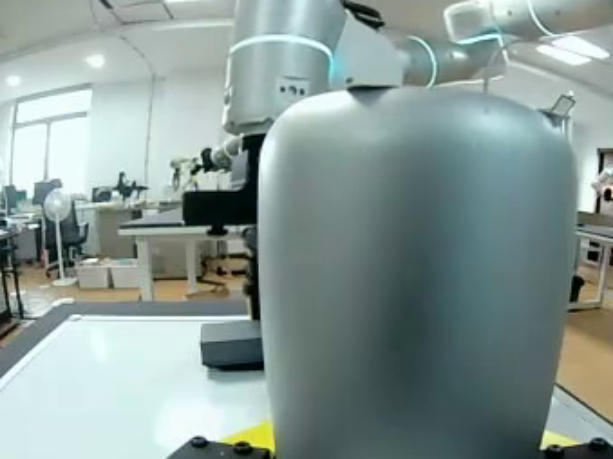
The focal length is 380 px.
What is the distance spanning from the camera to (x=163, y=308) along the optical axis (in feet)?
1.802

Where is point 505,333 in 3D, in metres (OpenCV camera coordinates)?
(0.032, 0.017, 0.054)

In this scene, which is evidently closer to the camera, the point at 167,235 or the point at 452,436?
the point at 452,436

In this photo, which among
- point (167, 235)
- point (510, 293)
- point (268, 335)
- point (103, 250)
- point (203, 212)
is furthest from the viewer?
point (103, 250)

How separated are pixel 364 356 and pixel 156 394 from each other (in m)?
0.312

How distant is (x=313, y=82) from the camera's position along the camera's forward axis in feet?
1.042

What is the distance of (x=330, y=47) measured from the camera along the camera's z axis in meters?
0.337

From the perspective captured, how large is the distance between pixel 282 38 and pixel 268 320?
0.294 m

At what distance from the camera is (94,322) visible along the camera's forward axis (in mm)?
479

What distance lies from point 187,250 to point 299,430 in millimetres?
2825

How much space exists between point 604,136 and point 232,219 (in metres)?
6.094

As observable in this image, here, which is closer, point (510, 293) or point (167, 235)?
point (510, 293)

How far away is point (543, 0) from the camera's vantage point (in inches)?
15.22

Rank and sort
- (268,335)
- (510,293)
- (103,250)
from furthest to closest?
1. (103,250)
2. (268,335)
3. (510,293)

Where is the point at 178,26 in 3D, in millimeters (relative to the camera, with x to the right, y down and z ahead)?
(-1404, -2043, 3330)

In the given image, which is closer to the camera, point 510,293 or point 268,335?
point 510,293

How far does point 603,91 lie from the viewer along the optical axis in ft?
12.537

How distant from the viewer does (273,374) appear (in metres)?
0.072

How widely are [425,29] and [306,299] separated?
4.085 metres

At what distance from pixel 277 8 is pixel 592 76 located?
500.0 centimetres

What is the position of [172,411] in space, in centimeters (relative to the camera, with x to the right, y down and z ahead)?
(-11.9, 14.2, 27.9)

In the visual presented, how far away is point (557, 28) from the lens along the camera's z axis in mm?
401

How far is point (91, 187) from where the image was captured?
4777 mm
